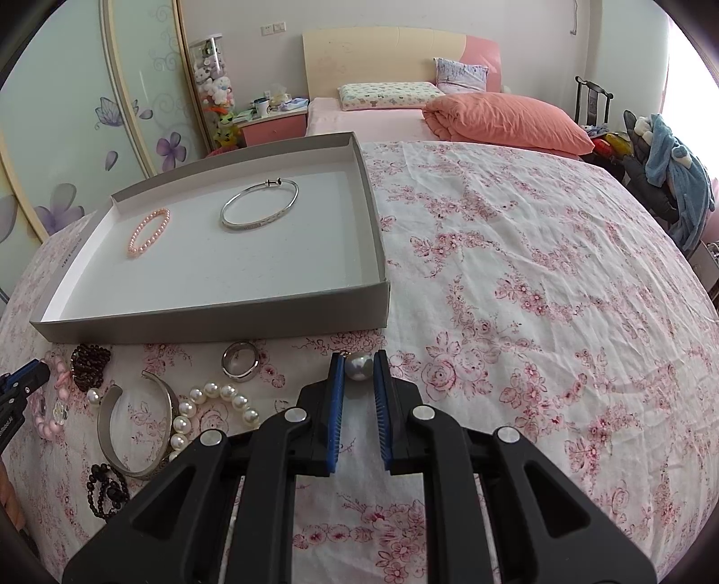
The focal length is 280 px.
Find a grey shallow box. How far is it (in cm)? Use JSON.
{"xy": [216, 321], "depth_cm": 12.2}
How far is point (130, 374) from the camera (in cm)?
12.7
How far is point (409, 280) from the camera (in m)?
0.16
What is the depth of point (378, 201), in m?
0.22
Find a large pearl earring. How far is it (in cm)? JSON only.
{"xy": [360, 366], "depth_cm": 12.3}
